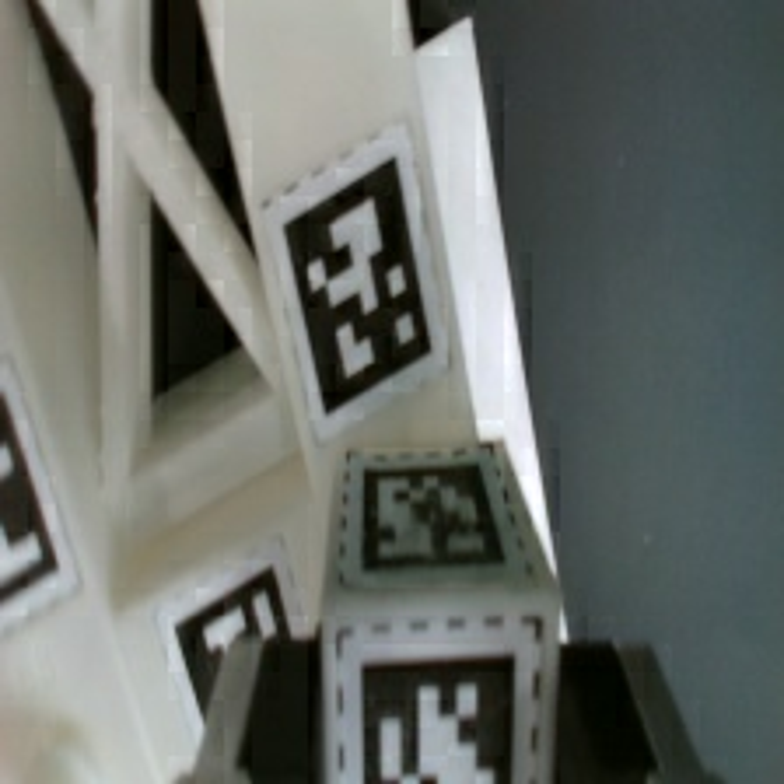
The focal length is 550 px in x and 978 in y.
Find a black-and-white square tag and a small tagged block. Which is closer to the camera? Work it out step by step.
Black-and-white square tag: pixel (351, 253), depth ≈ 9.1 cm
Small tagged block: pixel (439, 638), depth ≈ 6.6 cm
Compare the depths: 6.6 < 9.1
Closer: small tagged block
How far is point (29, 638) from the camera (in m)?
0.100
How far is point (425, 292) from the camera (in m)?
0.092
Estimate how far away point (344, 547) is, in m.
0.071
